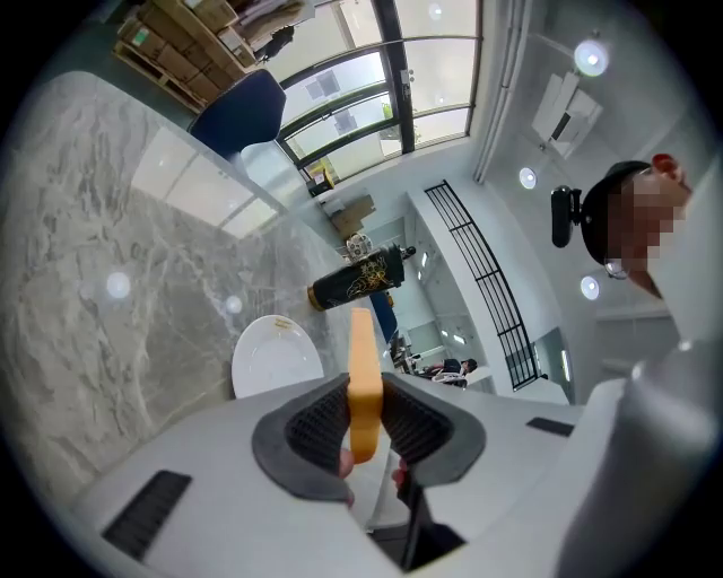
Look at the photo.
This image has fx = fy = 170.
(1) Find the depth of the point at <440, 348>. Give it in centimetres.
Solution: 550.2
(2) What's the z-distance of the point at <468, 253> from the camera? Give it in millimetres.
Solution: 3857
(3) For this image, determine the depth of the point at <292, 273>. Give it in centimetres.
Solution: 29.8
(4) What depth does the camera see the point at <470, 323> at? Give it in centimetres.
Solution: 378.7
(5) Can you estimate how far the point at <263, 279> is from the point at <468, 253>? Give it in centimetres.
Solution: 468.6
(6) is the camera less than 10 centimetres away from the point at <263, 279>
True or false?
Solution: False.
